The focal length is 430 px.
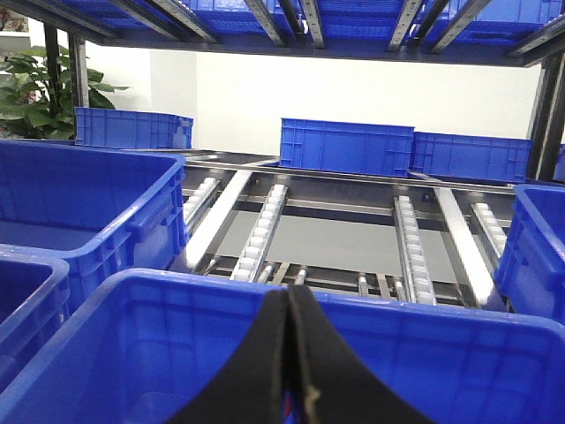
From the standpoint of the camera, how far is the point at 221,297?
425mm

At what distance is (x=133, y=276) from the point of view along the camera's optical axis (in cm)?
43.3

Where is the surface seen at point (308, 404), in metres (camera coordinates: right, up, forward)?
(0.004, -0.032, 0.069)

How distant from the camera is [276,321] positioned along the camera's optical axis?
94 mm

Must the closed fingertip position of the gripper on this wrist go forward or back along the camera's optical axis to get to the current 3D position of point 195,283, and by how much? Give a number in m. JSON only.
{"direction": "forward", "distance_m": 0.308}

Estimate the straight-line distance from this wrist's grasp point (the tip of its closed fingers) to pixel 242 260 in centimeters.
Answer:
64.8

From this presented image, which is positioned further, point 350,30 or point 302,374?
point 350,30

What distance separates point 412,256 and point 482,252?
18.8 centimetres

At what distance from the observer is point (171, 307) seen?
0.441 metres

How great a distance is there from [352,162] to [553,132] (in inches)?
33.09

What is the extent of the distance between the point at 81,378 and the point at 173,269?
1.062ft

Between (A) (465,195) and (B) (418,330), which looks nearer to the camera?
(B) (418,330)

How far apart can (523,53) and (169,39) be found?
5.011ft

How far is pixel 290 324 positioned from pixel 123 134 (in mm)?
1866

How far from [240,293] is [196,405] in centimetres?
35.9

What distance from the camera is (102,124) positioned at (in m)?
1.797

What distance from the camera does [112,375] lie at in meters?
0.428

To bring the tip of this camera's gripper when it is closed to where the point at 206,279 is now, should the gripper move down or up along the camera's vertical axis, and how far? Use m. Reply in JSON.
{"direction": "down", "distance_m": 0.045}

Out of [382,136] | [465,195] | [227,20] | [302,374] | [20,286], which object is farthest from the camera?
[227,20]

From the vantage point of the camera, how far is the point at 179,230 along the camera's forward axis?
2.435ft

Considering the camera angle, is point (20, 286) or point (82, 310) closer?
point (82, 310)

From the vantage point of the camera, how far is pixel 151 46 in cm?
204.1

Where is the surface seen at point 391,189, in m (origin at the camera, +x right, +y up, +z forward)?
(0.272, 0.030, 1.062)

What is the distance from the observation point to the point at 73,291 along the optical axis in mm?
465

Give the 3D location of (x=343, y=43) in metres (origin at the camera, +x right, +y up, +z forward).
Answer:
(0.287, 0.710, 1.961)

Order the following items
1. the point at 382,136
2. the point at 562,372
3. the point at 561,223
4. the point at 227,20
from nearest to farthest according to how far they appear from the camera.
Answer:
1. the point at 562,372
2. the point at 561,223
3. the point at 382,136
4. the point at 227,20

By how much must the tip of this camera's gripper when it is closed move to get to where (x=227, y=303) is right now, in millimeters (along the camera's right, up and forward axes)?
(-55, -68, 310)
